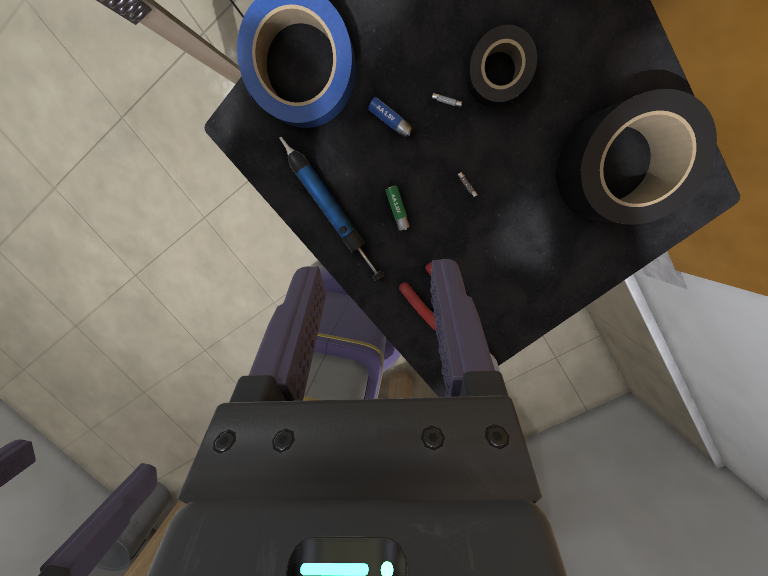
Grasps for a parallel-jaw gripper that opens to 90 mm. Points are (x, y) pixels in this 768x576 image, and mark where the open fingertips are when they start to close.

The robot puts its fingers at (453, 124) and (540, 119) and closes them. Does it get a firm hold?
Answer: No

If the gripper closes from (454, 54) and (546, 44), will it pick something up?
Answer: Yes

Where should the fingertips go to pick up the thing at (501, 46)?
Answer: [[466, 41], [527, 100]]

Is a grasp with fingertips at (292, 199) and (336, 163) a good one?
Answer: Yes

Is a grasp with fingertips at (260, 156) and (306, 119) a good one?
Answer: No

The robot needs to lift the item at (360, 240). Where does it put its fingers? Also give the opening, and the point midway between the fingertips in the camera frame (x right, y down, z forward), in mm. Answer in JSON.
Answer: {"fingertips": [[310, 205], [337, 184]], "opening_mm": 40, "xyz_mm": [-70, -107, 344]}

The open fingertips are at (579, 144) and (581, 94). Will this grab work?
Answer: No

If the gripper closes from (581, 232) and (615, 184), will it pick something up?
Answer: Yes

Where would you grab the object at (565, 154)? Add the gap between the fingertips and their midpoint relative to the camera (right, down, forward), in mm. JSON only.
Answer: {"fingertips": [[626, 137], [631, 86]], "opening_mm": 44, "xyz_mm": [238, -170, 289]}

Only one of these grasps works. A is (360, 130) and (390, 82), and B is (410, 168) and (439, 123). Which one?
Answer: A

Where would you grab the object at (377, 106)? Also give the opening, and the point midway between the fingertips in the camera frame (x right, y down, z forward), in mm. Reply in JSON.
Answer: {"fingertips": [[381, 135], [401, 104]], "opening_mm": 36, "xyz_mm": [8, -179, 317]}

